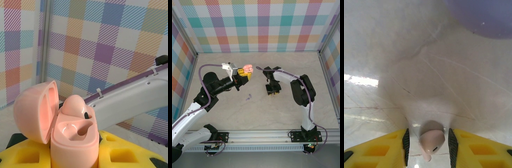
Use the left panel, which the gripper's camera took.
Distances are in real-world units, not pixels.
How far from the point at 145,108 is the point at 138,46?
0.49 m

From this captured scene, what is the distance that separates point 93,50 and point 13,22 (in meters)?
0.39

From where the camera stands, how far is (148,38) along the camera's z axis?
66.7cm

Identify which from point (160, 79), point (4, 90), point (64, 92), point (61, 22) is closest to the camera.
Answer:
point (160, 79)

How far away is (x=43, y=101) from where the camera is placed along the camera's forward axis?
7.3 centimetres

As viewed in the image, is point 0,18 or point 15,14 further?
point 15,14

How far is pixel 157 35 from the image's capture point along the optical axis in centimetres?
65.0

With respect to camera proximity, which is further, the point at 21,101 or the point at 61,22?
the point at 61,22

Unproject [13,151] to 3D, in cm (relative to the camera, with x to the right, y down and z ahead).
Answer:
(-2.9, 2.8, 6.5)

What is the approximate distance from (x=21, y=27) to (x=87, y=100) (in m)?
0.59

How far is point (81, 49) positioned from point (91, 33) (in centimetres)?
9.4

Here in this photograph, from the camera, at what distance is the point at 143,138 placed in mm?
710

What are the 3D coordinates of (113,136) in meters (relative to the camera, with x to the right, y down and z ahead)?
(0.015, 0.026, 0.081)

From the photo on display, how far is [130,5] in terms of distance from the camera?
0.66m

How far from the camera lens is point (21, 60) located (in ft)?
2.54

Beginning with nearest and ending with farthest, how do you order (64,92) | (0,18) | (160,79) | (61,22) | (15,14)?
(160,79), (0,18), (15,14), (61,22), (64,92)

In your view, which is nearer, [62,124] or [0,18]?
[62,124]

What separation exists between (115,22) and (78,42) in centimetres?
20.4

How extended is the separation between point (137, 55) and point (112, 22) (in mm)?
181

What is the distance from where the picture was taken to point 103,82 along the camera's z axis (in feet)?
2.66

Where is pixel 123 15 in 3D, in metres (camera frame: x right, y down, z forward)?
(0.168, -0.291, 0.679)

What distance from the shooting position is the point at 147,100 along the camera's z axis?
10.23 inches

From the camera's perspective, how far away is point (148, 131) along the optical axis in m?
0.78
